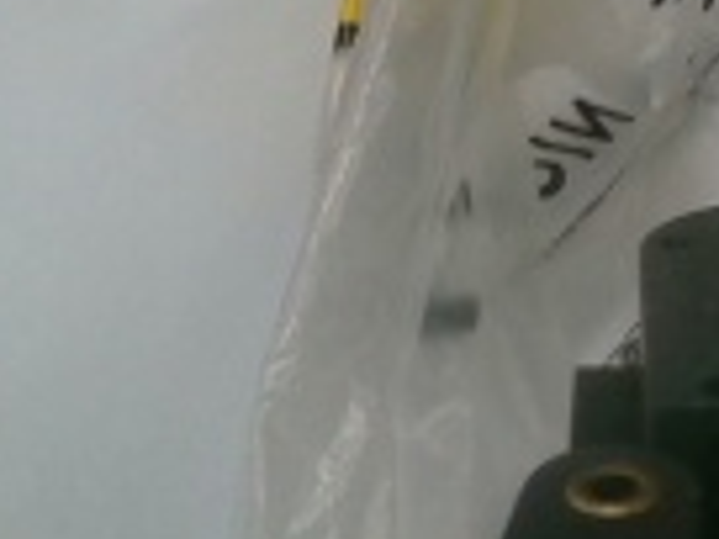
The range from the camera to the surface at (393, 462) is 20.9 cm.
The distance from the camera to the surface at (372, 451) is 21.0 cm.
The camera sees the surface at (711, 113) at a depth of 25.1 cm.
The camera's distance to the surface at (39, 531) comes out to 21.1 cm.
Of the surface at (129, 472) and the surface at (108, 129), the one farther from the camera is the surface at (108, 129).
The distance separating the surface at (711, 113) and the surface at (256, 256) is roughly 10.5 cm.
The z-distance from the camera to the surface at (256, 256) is 24.7 cm.
